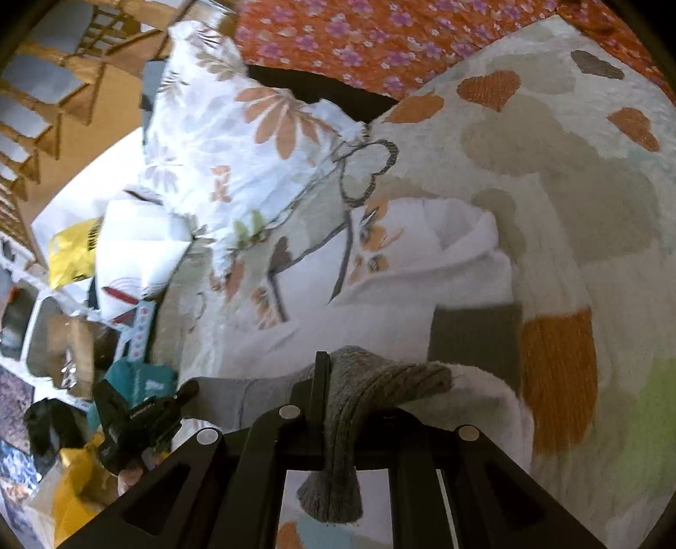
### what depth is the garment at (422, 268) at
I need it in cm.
19.8cm

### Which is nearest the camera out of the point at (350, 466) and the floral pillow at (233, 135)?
the point at (350, 466)

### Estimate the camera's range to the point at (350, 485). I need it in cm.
6.4cm

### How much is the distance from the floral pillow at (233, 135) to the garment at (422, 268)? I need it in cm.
35.4cm

